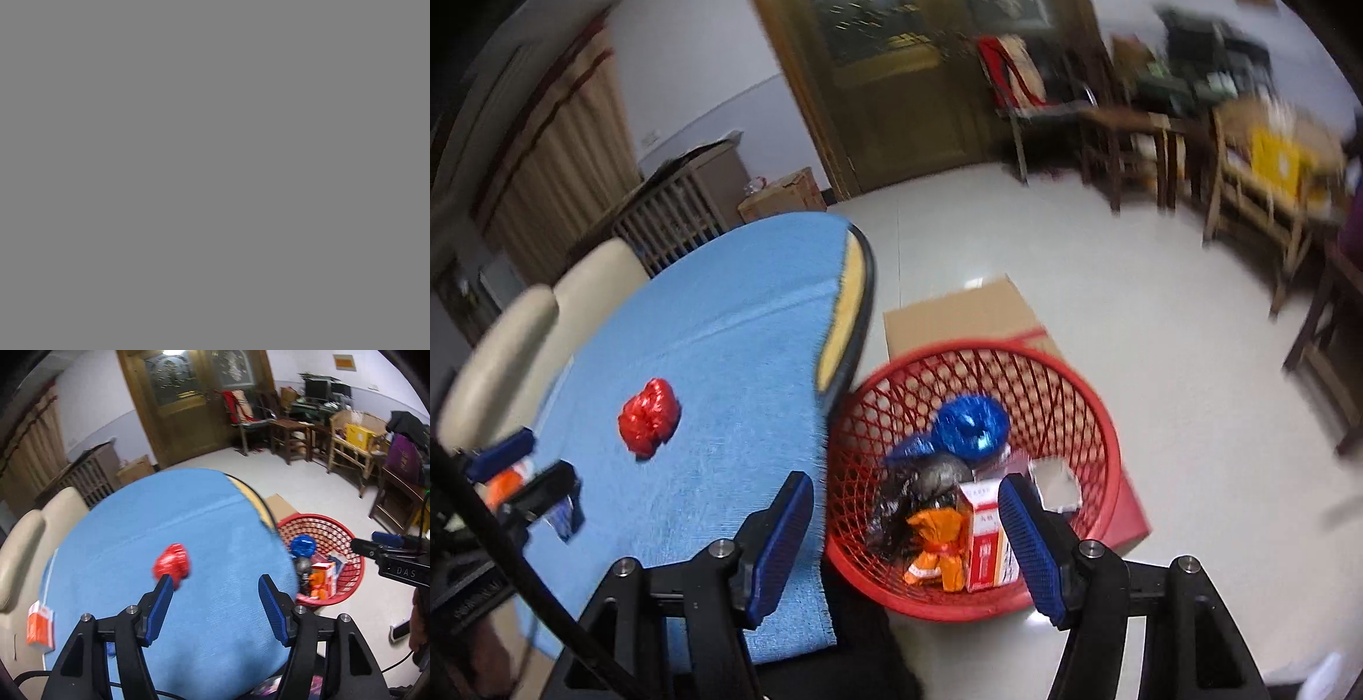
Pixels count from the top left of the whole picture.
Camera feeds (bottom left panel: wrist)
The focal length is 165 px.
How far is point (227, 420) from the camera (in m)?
2.144
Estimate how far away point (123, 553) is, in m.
0.370
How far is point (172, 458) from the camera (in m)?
2.411
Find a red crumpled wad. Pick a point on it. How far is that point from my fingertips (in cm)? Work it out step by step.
Where the fingertips would meet: at (213, 578), depth ≈ 13.1 cm
Red crumpled wad: at (172, 562), depth ≈ 26.3 cm
Forward = object depth - fingertip depth = 26.3 - 13.1 = 13.2 cm
Right of the fingertips ≈ -6.9 cm
Down from the fingertips ≈ 1.1 cm
Distance = √(forward² + right² + down²) = √(13.2² + (-6.9)² + 1.1²) = 14.9 cm
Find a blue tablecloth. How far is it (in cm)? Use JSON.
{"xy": [150, 522], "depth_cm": 43.0}
